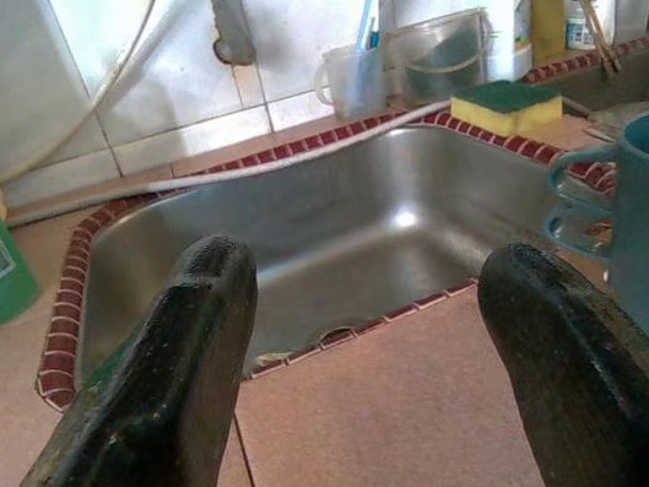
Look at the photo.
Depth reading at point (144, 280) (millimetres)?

525

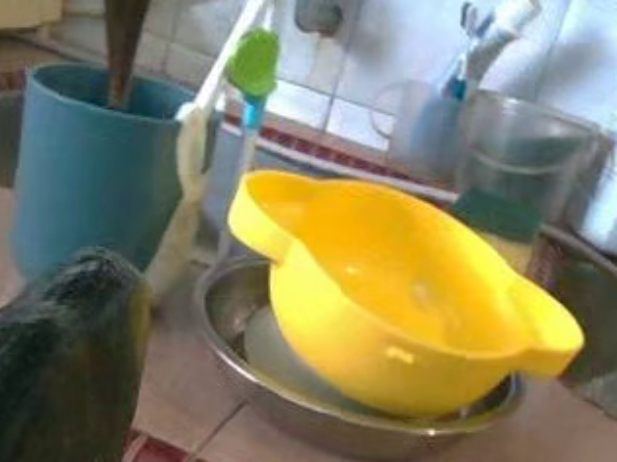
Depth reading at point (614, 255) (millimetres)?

669

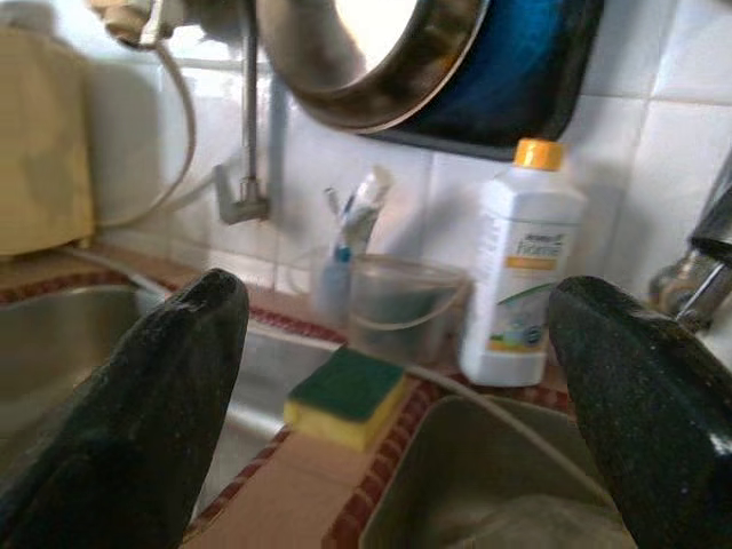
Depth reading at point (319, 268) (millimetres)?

522

